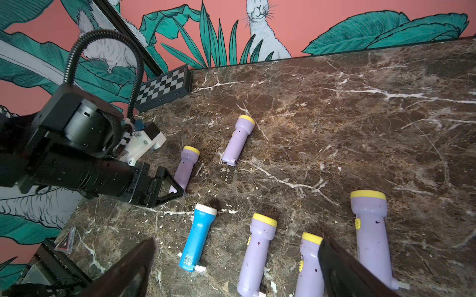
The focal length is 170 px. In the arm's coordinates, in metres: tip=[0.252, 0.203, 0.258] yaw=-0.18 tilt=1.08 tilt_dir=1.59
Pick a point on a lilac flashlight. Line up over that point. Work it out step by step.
Lilac flashlight: at (245, 123)
Going straight down, the gripper lands at: (286, 262)
Error right in the picture ≈ -0.050 m
Error up in the picture ≈ 0.271 m
Picture right, in the arm's axes = (cos(yaw), sin(yaw)) = (cos(-0.18), sin(-0.18)) = (0.984, -0.179)
Picture up, in the arm's axes = (-sin(yaw), cos(yaw)) = (0.179, 0.984)
Move = error right × picture right + error up × picture up = -0.050 × (0.984, -0.179) + 0.271 × (0.179, 0.984) = (-0.001, 0.276) m
Target = tip + move = (0.252, 0.203) + (-0.001, 0.276) = (0.251, 0.479) m
Distance to move = √((-0.001)² + 0.276²) = 0.276 m
Lined up already (within 0.02 m)? 0.276 ≥ 0.02, so no
